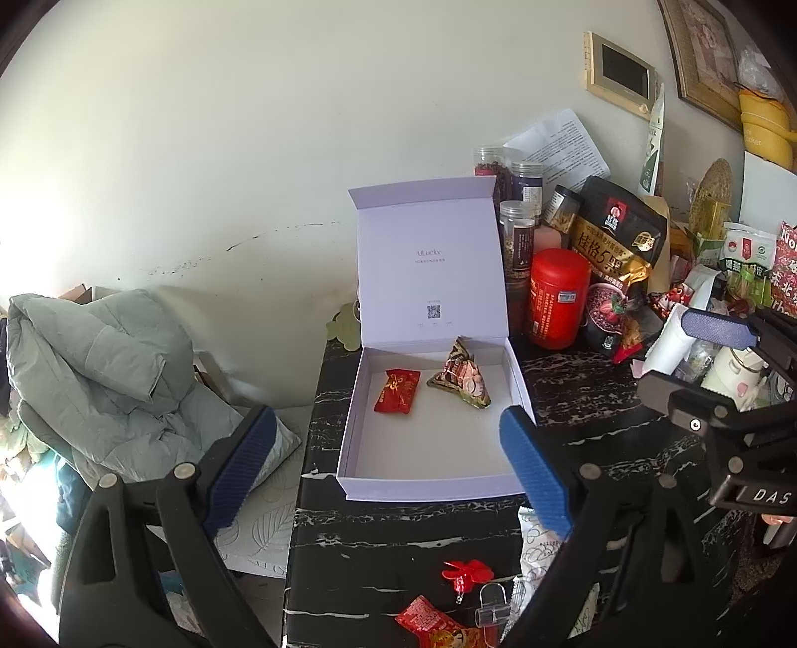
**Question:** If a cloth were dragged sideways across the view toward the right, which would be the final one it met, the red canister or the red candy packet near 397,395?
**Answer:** The red canister

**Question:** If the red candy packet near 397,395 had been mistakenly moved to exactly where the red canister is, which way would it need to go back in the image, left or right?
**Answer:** Left

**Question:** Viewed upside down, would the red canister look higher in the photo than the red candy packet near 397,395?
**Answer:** No

